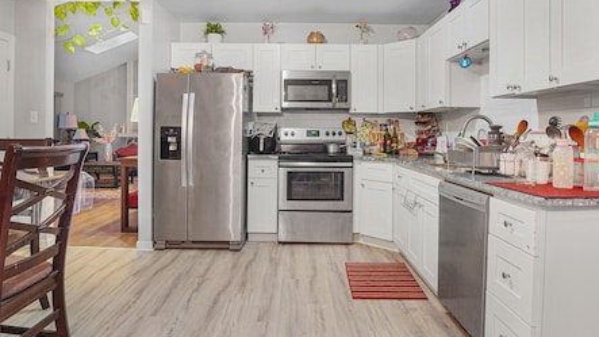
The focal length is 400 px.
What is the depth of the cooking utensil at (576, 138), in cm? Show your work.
Edges: (568, 128), (584, 147)
Physical span ≈ 12.9 cm
Span in the image = √((584 − 568)² + (147 − 128)²) = 25 px
Depth = focal length × physical span / span in the image = 400 × 12.9 / 25 = 206.4 cm
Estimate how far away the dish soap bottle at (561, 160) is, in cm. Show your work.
Edges: (562, 138), (563, 188)
Physical span ≈ 22.8 cm
Span in the image = √((563 − 562)² + (188 − 138)²) = 50 px
Depth = focal length × physical span / span in the image = 400 × 22.8 / 50 = 182.4 cm
